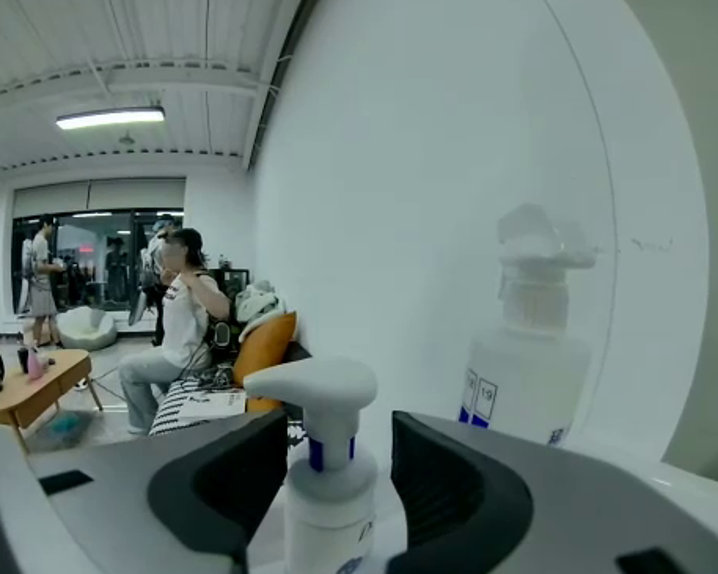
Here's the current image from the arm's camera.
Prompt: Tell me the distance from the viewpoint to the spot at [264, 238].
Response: 2.16 metres

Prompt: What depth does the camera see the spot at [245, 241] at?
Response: 3.55 metres

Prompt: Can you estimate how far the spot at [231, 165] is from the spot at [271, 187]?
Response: 2.32 metres

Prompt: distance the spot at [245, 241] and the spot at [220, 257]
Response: 0.48 metres

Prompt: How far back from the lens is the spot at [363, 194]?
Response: 0.58 metres

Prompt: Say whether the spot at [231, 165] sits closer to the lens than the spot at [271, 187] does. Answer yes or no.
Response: No

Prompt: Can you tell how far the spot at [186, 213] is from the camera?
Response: 3.17 metres

